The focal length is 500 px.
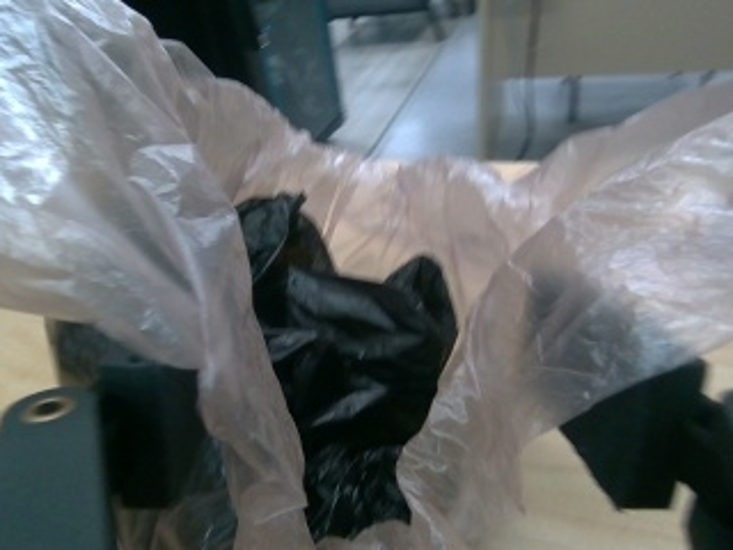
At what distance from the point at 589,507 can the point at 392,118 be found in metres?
1.948

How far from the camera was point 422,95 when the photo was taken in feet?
7.086

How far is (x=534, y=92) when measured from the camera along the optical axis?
2010 millimetres

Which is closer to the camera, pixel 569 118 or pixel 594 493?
pixel 594 493

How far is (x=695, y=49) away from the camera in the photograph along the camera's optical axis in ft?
4.101

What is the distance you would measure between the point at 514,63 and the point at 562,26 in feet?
0.462

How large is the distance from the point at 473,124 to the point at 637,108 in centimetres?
56.7

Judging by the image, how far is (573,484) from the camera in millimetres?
198

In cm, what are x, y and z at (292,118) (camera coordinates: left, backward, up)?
(24.4, -161.1, 51.2)

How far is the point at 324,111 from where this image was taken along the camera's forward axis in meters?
1.824

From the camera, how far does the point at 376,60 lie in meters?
2.608

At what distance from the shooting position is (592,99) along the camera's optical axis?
1903 mm

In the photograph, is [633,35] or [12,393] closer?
[12,393]

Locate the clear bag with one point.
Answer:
(585, 285)

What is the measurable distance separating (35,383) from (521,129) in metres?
1.780

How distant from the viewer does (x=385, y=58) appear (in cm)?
263.2

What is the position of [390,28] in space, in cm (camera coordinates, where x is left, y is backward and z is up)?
(-14.5, -307.0, 151.7)

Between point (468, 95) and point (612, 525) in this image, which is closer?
point (612, 525)
